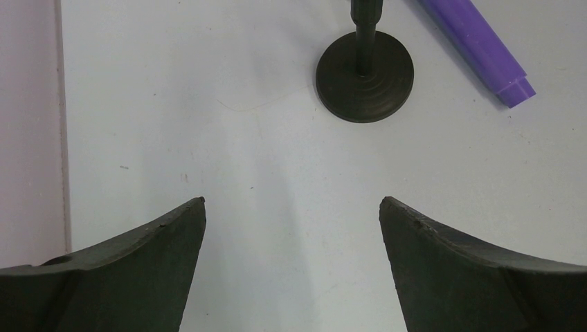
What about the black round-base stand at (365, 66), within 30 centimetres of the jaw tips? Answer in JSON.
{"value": true}

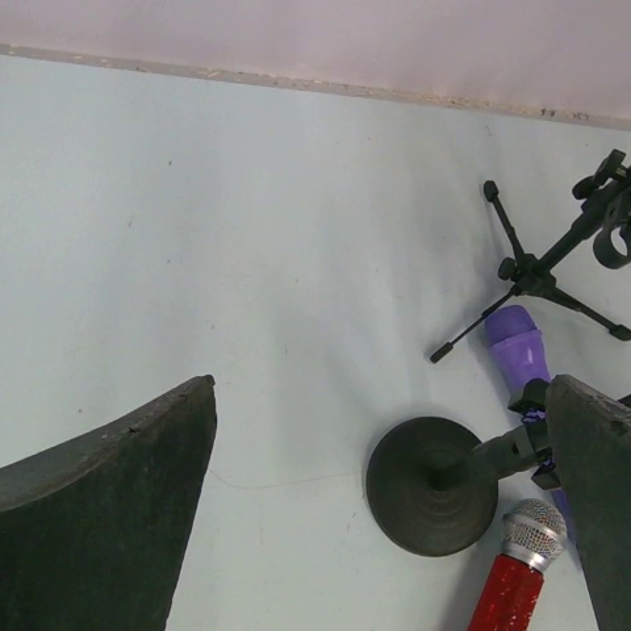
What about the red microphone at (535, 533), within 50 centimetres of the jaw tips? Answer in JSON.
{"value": true}

